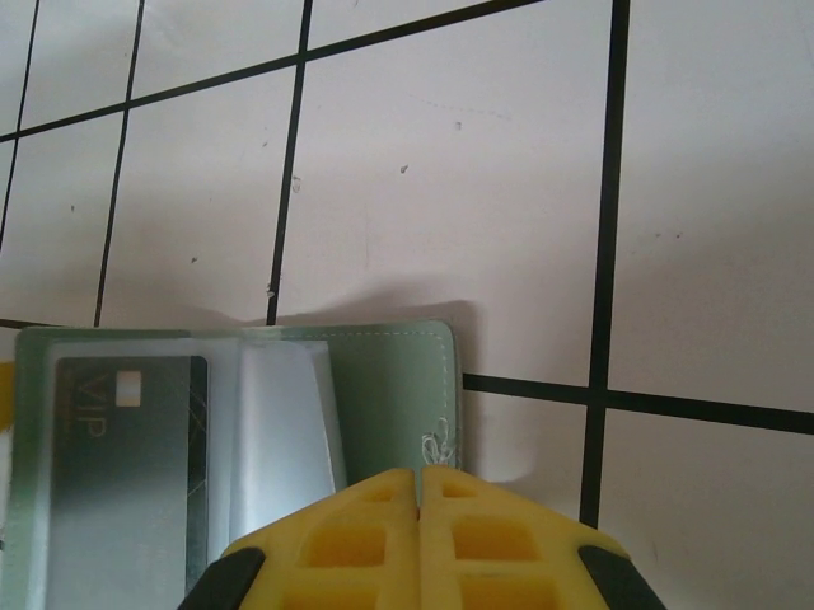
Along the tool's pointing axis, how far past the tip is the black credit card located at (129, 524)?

1.6 inches.

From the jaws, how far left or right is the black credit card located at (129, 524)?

Left by 3.5 inches.

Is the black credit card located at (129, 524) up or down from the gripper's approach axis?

Down.

